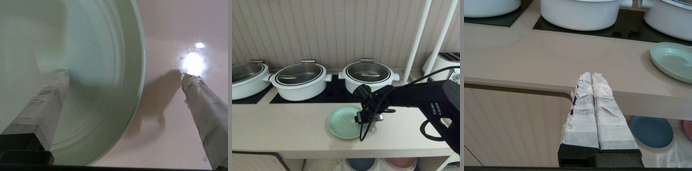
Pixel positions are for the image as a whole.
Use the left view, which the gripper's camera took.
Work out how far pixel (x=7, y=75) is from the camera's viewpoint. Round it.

19 centimeters.

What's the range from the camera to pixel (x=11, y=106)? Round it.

20 centimeters.

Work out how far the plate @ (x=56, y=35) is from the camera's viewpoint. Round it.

17 centimeters.

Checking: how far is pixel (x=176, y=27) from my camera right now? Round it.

19 centimeters.

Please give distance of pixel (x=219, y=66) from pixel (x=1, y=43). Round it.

28 centimeters.

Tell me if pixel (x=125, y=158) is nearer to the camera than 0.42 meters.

Yep.

